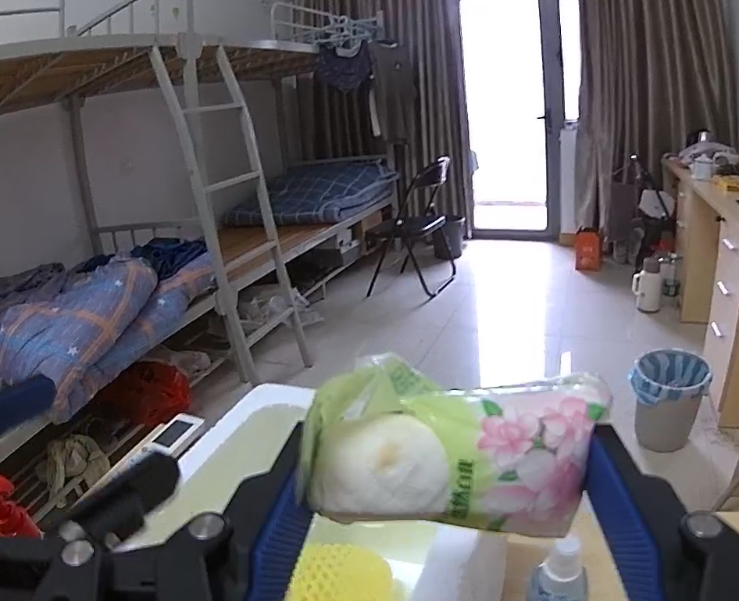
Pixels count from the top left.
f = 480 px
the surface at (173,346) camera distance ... 222.0 centimetres
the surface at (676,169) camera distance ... 217.8 centimetres
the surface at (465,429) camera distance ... 10.4 centimetres
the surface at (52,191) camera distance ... 204.6 centimetres
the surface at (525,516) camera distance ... 10.0 centimetres
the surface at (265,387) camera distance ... 31.9 centimetres
